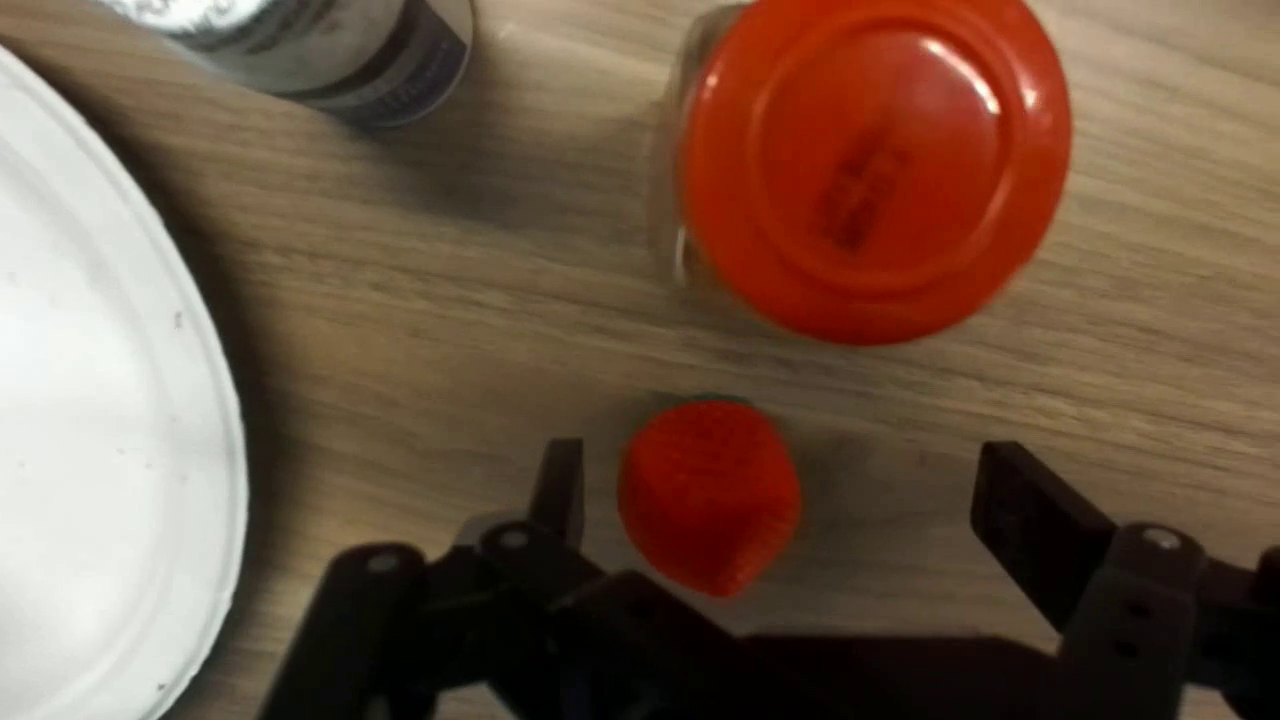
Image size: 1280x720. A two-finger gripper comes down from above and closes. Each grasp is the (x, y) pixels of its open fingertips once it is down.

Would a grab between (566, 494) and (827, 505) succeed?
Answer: Yes

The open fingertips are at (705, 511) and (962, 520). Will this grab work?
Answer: No

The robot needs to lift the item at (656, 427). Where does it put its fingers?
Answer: [[577, 502], [821, 436]]

